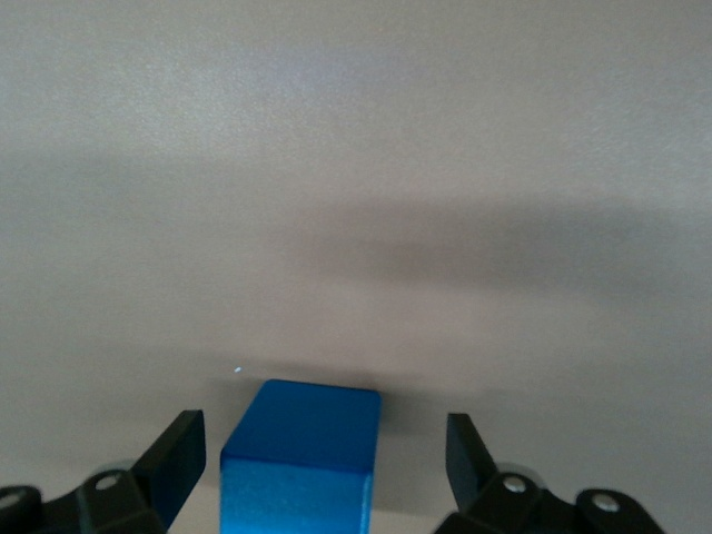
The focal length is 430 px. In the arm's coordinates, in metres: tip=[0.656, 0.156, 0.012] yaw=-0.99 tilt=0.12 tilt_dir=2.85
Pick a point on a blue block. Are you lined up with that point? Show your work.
Blue block: at (303, 444)
Going straight down, the gripper lands at: (330, 425)
Gap right in the image ≈ -0.006 m
Gap up in the image ≈ 0.007 m, after correcting for the viewing angle (in raw pixels, the point is below the landing spot)
Image right, in the arm's axes = (cos(yaw), sin(yaw)) = (cos(-0.99), sin(-0.99)) = (0.549, -0.836)
Image up, in the arm's axes = (-sin(yaw), cos(yaw)) = (0.836, 0.549)
Move = gap right × image right + gap up × image up = -0.006 × (0.549, -0.836) + 0.007 × (0.836, 0.549) = (0.003, 0.009) m
Target = tip + move = (0.656, 0.156) + (0.003, 0.009) = (0.659, 0.165) m
Distance to move = √(0.003² + 0.009²) = 0.009 m
Lined up (within 0.02 m)? 0.009 < 0.02, so yes
